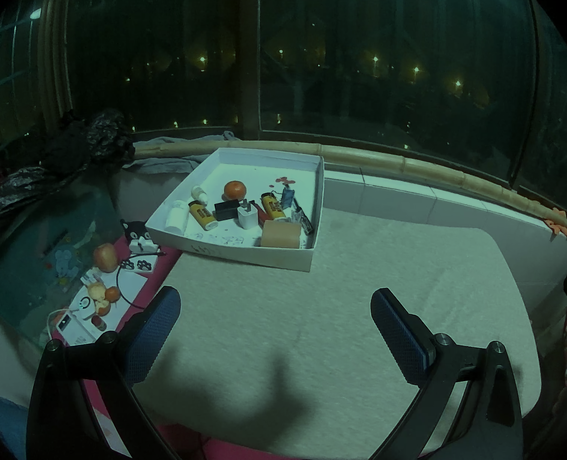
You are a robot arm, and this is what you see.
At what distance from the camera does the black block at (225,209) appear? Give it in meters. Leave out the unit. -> 0.364
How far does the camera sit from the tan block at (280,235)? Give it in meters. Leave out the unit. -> 0.277
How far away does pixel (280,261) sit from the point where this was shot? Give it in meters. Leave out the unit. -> 0.289
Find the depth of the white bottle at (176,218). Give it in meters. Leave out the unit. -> 0.324
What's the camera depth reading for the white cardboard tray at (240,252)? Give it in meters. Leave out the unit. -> 0.285
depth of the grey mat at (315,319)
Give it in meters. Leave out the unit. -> 0.245
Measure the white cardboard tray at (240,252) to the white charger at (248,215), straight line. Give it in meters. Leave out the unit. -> 0.076
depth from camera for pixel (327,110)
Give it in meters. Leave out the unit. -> 0.515
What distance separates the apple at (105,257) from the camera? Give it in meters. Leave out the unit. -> 0.527
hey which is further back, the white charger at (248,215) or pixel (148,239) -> pixel (148,239)
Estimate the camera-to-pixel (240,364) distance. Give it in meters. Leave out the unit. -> 0.201
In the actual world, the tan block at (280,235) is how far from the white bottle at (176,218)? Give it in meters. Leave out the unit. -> 0.166
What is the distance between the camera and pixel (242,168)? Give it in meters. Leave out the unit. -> 0.519
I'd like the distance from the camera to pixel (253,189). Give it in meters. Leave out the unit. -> 0.449
